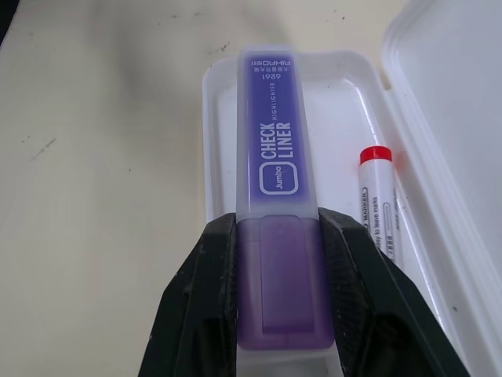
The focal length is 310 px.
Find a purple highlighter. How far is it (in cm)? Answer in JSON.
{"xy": [285, 310], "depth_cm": 7.9}
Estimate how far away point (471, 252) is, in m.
0.120
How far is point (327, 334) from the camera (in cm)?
7.8
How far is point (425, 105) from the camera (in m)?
0.141
